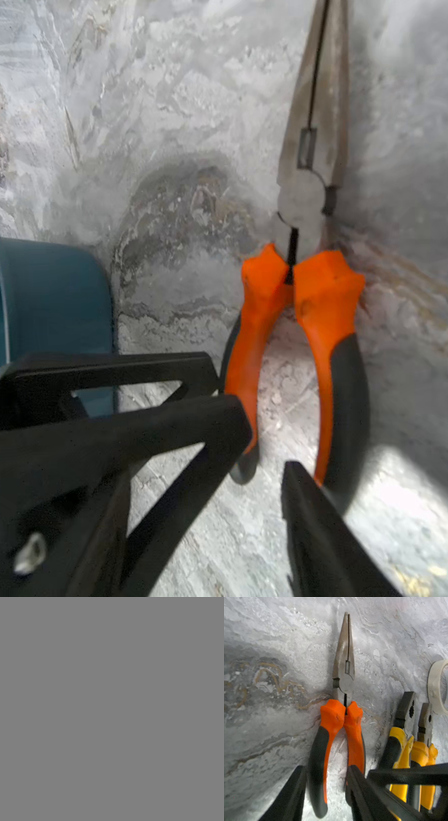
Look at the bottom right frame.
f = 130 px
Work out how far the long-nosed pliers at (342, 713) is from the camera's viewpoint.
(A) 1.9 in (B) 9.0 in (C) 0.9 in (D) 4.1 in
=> D
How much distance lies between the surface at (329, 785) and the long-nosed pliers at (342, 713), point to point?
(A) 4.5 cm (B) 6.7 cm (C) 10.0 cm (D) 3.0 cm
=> B
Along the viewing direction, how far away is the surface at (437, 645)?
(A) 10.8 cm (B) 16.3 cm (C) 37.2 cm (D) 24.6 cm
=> D
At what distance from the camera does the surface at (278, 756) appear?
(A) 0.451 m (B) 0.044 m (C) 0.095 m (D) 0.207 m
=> C
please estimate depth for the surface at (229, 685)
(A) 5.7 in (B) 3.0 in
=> B
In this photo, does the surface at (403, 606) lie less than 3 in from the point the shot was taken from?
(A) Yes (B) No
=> B
